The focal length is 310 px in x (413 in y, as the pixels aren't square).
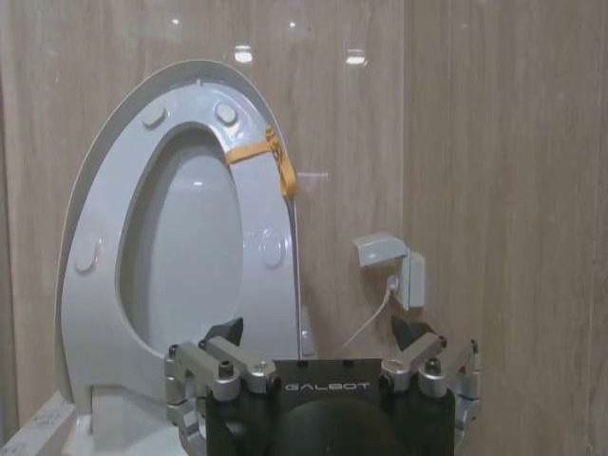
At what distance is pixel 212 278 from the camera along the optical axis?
1.780 ft

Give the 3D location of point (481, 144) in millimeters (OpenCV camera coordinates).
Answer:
(272, -104, 478)

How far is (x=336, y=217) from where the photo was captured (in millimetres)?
818

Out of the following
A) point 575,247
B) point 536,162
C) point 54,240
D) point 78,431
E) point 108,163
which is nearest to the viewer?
point 575,247

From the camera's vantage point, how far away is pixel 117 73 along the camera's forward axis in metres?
0.791

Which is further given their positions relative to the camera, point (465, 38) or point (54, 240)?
point (54, 240)

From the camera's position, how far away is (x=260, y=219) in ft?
1.601

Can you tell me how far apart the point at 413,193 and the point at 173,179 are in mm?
543

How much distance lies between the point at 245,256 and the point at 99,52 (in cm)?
66.6

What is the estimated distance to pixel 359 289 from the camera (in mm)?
815

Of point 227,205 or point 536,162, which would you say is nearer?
point 536,162

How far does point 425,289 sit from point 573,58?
42.8 centimetres

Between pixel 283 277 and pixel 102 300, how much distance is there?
278 mm

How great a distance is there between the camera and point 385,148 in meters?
0.818

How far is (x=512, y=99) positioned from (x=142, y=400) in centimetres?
62.1

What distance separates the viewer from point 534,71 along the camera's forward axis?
37.1 centimetres

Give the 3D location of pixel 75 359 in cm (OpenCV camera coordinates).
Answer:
(-34.5, 14.0, 44.8)

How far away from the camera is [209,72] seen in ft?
1.924

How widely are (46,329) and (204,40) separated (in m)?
0.689

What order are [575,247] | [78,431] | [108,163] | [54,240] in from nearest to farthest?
[575,247], [78,431], [108,163], [54,240]

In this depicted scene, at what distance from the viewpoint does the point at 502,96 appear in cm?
43.0

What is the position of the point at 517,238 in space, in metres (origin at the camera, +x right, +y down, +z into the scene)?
(0.275, 0.005, 0.399)

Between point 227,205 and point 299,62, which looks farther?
point 299,62
